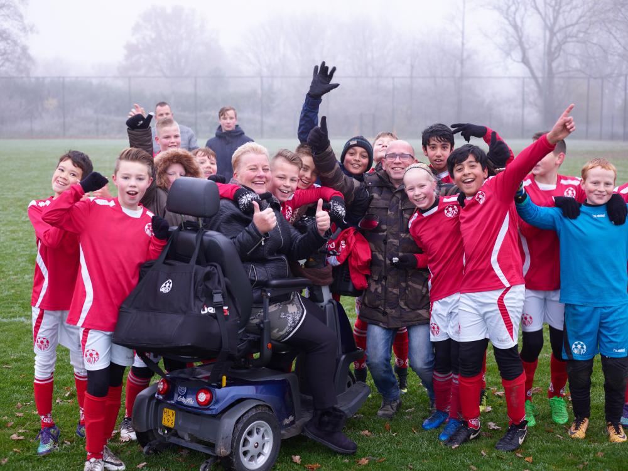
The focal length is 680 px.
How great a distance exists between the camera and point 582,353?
4426 mm

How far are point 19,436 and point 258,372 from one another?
5.76ft

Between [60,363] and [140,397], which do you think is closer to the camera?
[140,397]

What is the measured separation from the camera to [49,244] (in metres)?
4.06

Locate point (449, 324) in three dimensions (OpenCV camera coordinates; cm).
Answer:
(89, 59, 449)

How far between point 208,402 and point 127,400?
1.15m

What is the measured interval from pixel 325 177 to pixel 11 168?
2270cm

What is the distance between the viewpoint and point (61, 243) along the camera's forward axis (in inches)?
163

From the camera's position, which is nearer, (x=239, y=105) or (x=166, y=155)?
(x=166, y=155)

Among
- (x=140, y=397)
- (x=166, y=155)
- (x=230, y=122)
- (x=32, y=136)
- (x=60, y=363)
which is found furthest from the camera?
(x=32, y=136)

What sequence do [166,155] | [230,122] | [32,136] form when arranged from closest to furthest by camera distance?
[166,155] → [230,122] → [32,136]

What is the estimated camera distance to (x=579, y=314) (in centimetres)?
438

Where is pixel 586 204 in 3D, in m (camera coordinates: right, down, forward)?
(1.76, -0.20, 4.41)

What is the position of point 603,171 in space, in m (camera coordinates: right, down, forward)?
(1.83, -0.41, 4.30)

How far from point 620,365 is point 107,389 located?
319cm

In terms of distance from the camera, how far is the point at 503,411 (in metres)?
5.08

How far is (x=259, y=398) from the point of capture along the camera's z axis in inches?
158

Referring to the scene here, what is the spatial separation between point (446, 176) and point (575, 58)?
1773 inches

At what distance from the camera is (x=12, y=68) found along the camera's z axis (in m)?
48.6

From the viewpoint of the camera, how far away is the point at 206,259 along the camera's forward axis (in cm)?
364

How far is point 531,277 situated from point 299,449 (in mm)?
1931

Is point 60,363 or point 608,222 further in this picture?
point 60,363

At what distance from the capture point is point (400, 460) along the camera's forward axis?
167 inches
